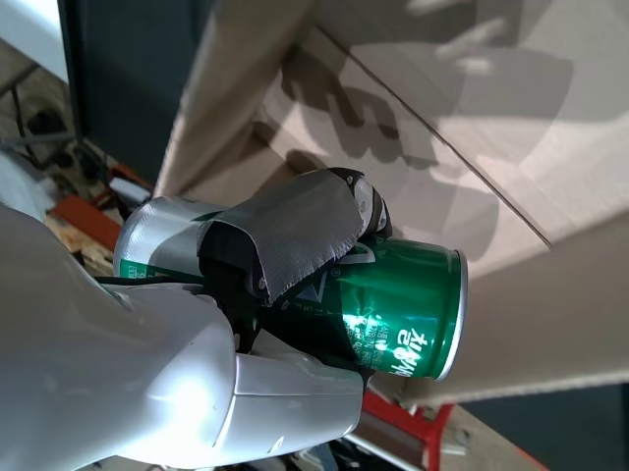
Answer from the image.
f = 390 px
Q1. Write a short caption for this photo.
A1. A white robotic gripper holds a shiny drink container over an open box.

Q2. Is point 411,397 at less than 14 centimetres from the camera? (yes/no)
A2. no

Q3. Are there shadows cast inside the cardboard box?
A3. Yes, dark shadows fall across the inside of the box.

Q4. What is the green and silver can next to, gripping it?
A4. The white robot gripper

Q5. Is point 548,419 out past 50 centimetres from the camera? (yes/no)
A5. no

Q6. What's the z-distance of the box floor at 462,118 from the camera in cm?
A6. 19.3 centimetres

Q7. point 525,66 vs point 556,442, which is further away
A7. point 556,442

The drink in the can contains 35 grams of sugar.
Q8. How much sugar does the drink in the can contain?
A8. 35 grams

